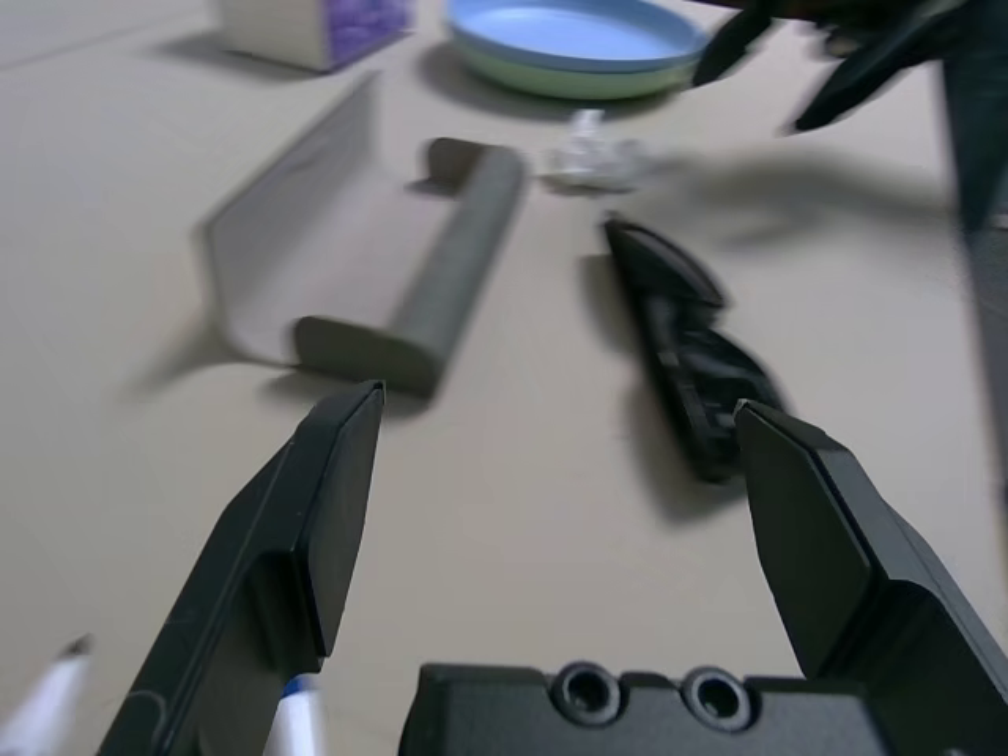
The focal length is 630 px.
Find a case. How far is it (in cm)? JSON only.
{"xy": [378, 259], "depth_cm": 29.0}
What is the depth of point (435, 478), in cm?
20.0
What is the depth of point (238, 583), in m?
0.072
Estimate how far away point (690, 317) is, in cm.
26.0
